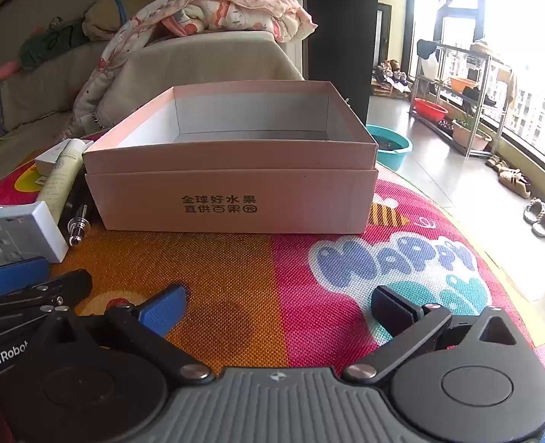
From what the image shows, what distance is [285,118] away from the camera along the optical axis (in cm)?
33.5

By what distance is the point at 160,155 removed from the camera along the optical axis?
0.532 ft

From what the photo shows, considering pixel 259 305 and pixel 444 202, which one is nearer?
pixel 259 305

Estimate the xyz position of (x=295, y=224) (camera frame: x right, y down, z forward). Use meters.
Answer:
(0.015, 0.002, 0.190)

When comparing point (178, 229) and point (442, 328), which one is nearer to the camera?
point (442, 328)

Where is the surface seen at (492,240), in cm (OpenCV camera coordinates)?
(98.8, 8.4, 99.1)

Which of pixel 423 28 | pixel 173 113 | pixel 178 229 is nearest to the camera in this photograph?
pixel 178 229

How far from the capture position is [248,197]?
0.582 ft

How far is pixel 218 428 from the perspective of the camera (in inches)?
1.52

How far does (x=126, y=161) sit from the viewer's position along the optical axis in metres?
0.164

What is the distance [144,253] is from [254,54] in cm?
34.4

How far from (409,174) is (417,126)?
0.993 m

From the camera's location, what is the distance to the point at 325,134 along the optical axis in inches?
13.16

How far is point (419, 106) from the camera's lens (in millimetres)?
2163

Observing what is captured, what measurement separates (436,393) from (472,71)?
105.88 inches

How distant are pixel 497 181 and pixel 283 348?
6.304 feet

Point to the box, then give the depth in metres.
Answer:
(236, 200), 0.180 metres

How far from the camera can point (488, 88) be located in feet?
4.524
